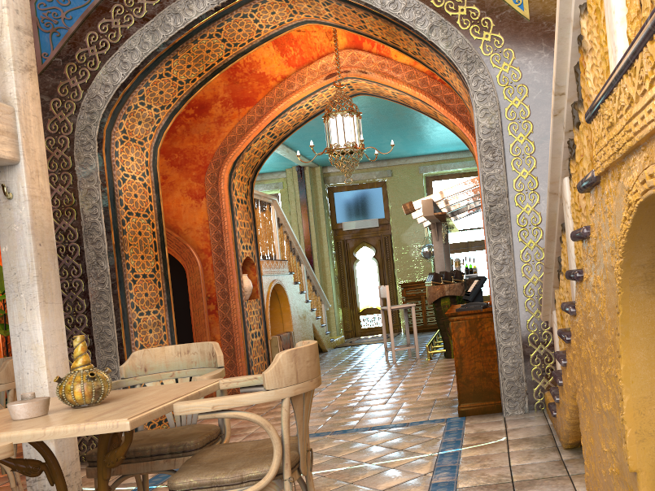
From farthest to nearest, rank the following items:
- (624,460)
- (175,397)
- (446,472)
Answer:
(446,472) → (175,397) → (624,460)

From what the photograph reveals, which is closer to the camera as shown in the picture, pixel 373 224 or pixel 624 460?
pixel 624 460

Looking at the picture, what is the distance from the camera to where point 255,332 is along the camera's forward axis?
1093 cm

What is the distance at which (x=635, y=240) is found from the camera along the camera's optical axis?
193 cm

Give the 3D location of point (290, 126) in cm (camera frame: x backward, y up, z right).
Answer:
(-1118, 182, -54)

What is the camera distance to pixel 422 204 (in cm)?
1073

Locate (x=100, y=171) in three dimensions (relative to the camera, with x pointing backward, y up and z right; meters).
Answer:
(-7.39, 0.69, -2.12)

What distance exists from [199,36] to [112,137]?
4.29ft

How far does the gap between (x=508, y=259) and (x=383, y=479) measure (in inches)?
96.8

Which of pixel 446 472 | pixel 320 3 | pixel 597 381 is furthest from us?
pixel 320 3

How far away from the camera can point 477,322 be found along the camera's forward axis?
6.62 m

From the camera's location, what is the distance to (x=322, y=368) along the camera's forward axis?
1234 cm

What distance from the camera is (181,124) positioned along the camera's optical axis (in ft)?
35.0

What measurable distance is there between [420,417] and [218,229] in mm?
4755

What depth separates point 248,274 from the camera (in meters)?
11.3

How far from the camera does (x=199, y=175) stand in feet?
34.8

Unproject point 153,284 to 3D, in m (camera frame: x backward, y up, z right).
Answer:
(-8.03, -0.43, -1.79)

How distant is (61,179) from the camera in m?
7.47

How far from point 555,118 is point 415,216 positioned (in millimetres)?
8884

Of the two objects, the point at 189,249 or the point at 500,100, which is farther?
the point at 189,249

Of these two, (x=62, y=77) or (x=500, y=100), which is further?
(x=62, y=77)

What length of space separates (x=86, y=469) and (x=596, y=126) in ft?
11.0

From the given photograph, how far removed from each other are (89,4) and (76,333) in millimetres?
3158
